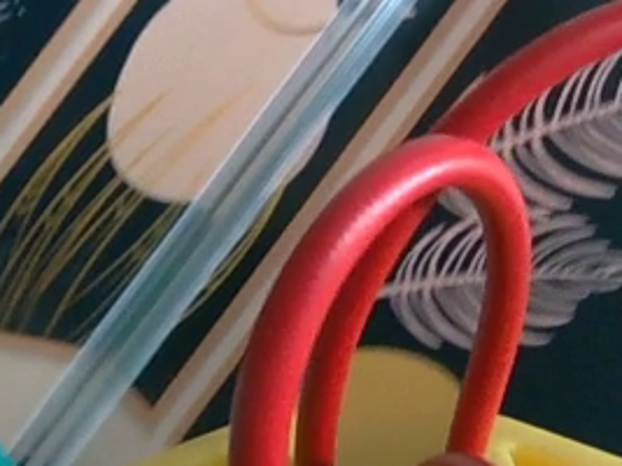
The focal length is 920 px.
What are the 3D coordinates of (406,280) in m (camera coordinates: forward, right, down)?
(0.809, 0.084, 0.040)

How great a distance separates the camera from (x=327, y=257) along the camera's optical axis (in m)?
0.07

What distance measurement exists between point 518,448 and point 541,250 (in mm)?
695

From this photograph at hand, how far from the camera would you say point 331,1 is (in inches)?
32.96

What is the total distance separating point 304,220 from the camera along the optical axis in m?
0.86

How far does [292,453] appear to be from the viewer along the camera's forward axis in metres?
0.08

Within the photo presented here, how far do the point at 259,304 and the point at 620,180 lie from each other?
34.2cm

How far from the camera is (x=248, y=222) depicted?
0.89 meters

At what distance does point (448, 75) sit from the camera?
2.718ft

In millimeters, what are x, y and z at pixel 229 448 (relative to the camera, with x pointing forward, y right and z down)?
(77, -6, 17)

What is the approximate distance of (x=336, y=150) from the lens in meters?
0.86

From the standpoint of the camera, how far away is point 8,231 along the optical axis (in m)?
0.74

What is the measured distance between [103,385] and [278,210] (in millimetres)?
233

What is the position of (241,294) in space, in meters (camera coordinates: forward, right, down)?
(0.877, -0.064, 0.055)

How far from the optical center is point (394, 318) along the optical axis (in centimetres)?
80.8
